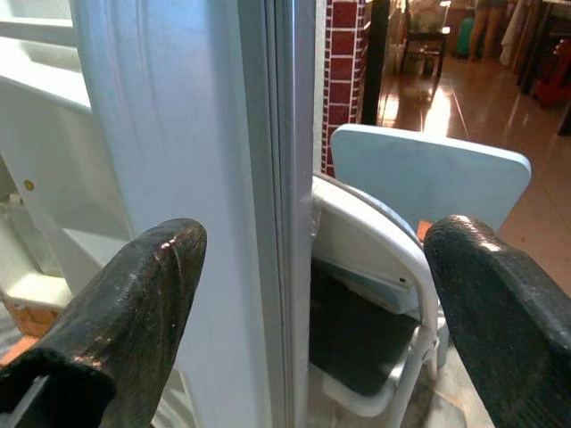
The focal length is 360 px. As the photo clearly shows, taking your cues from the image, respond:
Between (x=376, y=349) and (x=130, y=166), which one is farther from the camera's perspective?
(x=376, y=349)

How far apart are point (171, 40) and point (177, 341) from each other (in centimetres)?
15.6

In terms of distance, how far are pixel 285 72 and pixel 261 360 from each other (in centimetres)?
26.0

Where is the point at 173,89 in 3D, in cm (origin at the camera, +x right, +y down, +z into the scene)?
(-5.8, -6.5, 19.2)

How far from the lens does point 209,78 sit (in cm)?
19.8

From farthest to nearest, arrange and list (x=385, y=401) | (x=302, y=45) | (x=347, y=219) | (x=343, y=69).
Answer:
(x=343, y=69), (x=385, y=401), (x=347, y=219), (x=302, y=45)

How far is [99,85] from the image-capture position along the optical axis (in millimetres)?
175

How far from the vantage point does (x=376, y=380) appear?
0.507 m

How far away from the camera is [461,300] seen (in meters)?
0.081

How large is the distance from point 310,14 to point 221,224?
0.138 m

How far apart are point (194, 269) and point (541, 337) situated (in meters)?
0.073

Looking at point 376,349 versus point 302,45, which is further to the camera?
point 376,349

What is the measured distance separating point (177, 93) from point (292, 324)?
0.202 metres

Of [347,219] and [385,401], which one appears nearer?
[347,219]

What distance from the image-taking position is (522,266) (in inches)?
2.71

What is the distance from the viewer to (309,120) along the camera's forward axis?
21.8 centimetres

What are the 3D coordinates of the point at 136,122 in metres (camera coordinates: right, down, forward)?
(-0.078, -0.047, 0.191)

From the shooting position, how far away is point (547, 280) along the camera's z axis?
0.215 ft

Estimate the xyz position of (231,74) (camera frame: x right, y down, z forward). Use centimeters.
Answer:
(-2.9, -7.7, 20.0)

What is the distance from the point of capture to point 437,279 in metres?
0.094

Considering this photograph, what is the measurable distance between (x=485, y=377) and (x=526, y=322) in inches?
0.76

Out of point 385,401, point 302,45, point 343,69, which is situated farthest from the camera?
point 343,69

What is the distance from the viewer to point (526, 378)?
0.204 ft
